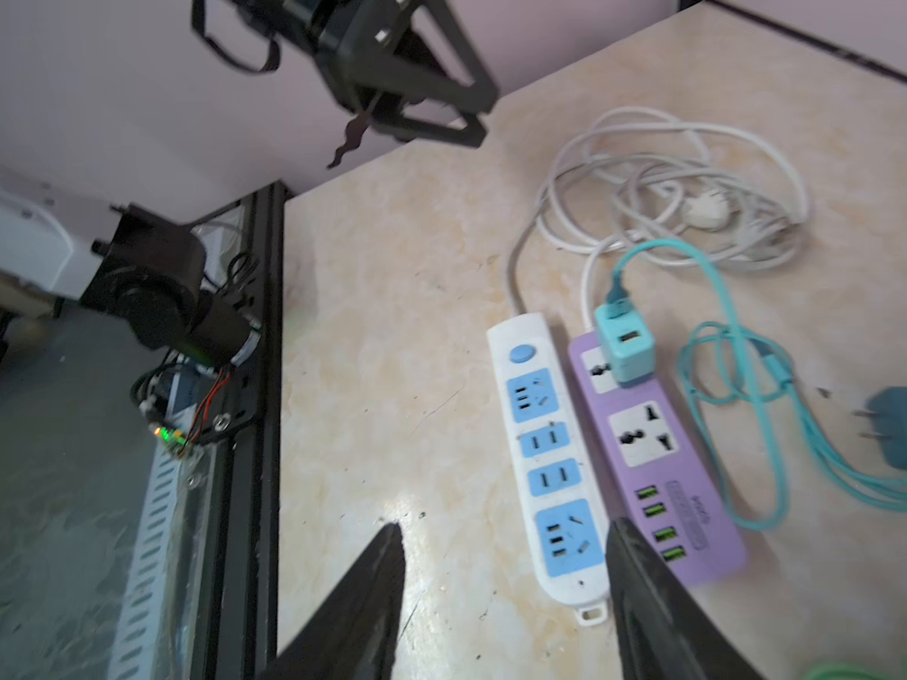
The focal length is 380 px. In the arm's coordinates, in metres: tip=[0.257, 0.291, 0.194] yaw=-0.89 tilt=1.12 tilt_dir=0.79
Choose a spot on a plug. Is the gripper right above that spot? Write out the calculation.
Plug: at (623, 344)
Going straight down, the gripper lands at: (560, 588)
Error right in the picture: about 0.055 m
Error up in the picture: about 0.114 m
Picture right, in the arm's axes = (cos(yaw), sin(yaw)) = (cos(-0.89), sin(-0.89)) = (0.629, -0.777)
Picture up, in the arm's axes = (-sin(yaw), cos(yaw)) = (0.777, 0.629)
Move = error right * picture right + error up * picture up = 0.055 * (0.629, -0.777) + 0.114 * (0.777, 0.629) = (0.123, 0.029) m
Goal = tip + move = (0.257, 0.291) + (0.123, 0.029) = (0.380, 0.320) m
Distance to move = sqrt(0.123^2 + 0.029^2) = 0.126 m
Lined up (within 0.02 m)? 0.126 >= 0.02, so no
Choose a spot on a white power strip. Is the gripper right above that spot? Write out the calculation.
White power strip: at (541, 449)
Going straight down, the gripper lands at: (560, 588)
Error right in the picture: about -0.005 m
Error up in the picture: about 0.075 m
Picture right, in the arm's axes = (cos(yaw), sin(yaw)) = (cos(-0.89), sin(-0.89)) = (0.629, -0.777)
Picture up, in the arm's axes = (-sin(yaw), cos(yaw)) = (0.777, 0.629)
Move = error right * picture right + error up * picture up = -0.005 * (0.629, -0.777) + 0.075 * (0.777, 0.629) = (0.055, 0.051) m
Goal = tip + move = (0.257, 0.291) + (0.055, 0.051) = (0.312, 0.342) m
Distance to move = sqrt(0.055^2 + 0.051^2) = 0.075 m
Lined up (within 0.02 m)? 0.075 >= 0.02, so no
